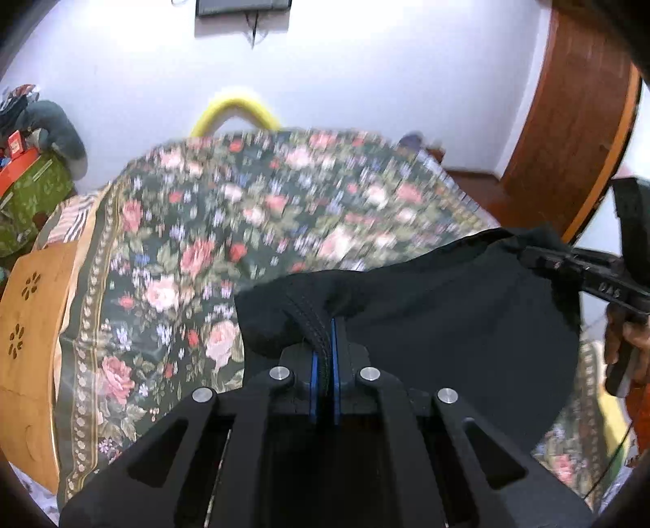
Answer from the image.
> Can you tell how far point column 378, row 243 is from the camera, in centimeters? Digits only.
28.8
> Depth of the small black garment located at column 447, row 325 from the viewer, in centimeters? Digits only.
18.7
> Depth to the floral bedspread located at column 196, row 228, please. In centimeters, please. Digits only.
33.9
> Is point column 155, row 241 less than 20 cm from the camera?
No
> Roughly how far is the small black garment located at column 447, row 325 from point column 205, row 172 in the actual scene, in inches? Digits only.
17.2
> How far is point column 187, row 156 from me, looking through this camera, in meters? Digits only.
0.393
